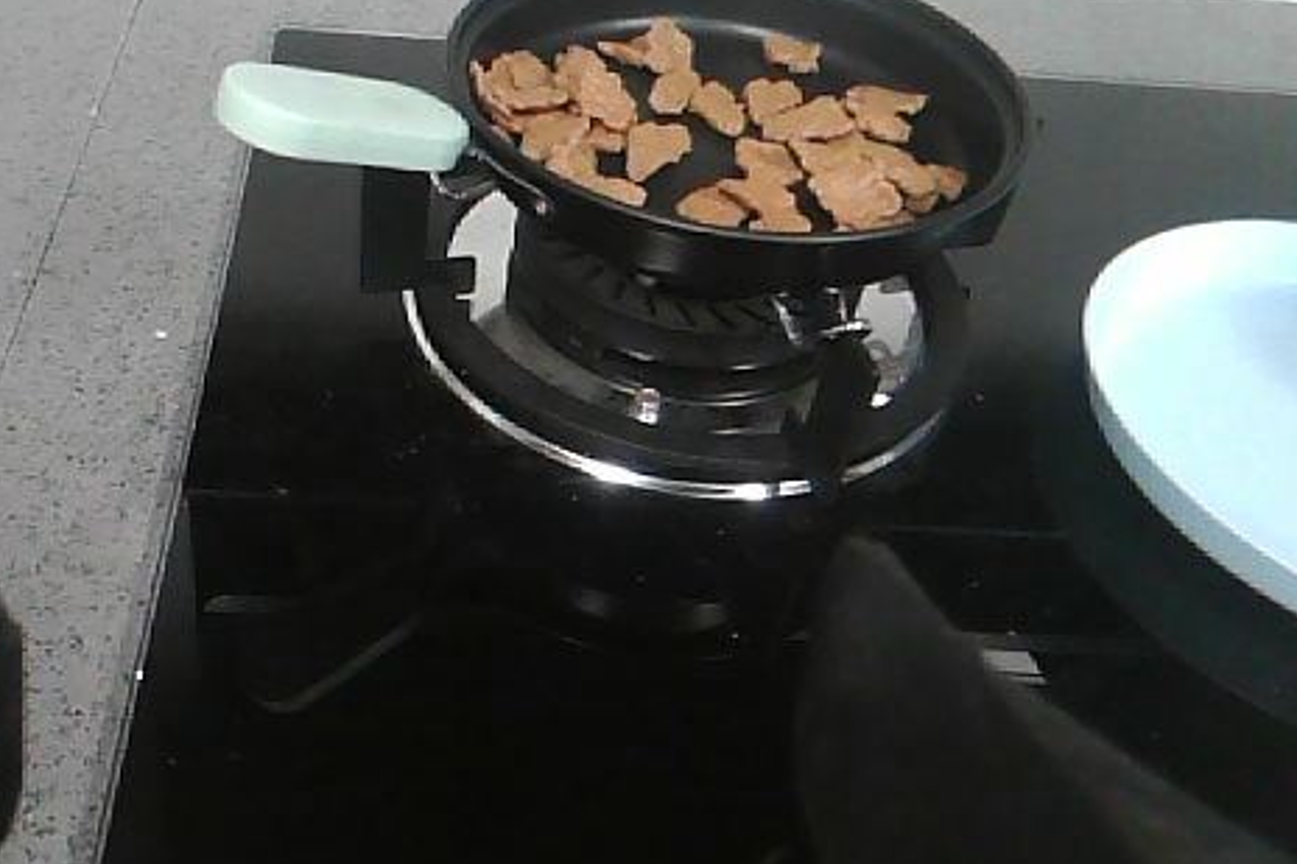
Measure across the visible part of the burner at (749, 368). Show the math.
True span: about 16.3 cm
Edge pixels: (408, 318), (945, 397)
Span in the image = sqrt((945 - 408)^2 + (397 - 318)^2) = 543 px
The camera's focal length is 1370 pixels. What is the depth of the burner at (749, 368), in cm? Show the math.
Depth = focal length * true span / span in the image = 1370 * 16.3 / 543 = 41.1 cm
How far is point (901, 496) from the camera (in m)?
0.392
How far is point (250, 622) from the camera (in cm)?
34.5
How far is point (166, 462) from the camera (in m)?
0.389
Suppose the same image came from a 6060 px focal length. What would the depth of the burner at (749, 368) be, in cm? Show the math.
Depth = focal length * true span / span in the image = 6060 * 16.3 / 543 = 181.9 cm
